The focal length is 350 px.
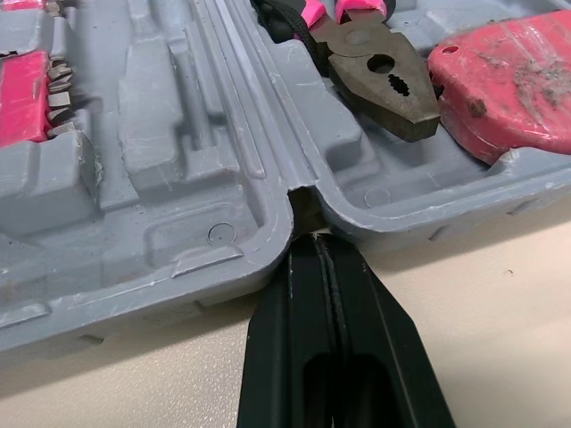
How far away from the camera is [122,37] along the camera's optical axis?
160 millimetres

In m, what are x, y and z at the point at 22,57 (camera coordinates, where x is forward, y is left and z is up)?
(0.128, 0.097, 0.058)

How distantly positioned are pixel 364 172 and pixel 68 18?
0.517ft

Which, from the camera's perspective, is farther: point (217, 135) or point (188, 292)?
point (217, 135)

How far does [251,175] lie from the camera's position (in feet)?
0.287

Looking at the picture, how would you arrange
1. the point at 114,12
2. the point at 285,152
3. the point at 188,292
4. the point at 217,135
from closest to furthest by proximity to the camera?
1. the point at 188,292
2. the point at 285,152
3. the point at 217,135
4. the point at 114,12

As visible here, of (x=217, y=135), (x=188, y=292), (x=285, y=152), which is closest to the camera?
(x=188, y=292)

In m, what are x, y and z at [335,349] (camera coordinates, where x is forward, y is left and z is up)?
(0.061, -0.009, -0.023)

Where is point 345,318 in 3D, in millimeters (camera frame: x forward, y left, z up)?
(63, -11, -19)

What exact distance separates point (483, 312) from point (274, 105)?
0.082 m

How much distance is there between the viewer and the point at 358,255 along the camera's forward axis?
8.0 cm

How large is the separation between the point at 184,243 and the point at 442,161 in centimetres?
8.3

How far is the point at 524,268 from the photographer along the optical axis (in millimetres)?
98

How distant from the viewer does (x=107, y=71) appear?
14.5 cm

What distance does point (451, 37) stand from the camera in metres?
0.121

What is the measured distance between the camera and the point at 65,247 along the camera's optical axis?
101mm

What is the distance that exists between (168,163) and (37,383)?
6.3 centimetres

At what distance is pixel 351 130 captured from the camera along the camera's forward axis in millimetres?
98

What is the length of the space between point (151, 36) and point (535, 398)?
18.8 cm

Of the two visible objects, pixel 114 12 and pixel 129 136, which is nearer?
pixel 129 136

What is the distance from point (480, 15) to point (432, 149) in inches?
3.00

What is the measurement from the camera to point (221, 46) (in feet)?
0.399

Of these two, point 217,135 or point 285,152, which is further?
point 217,135
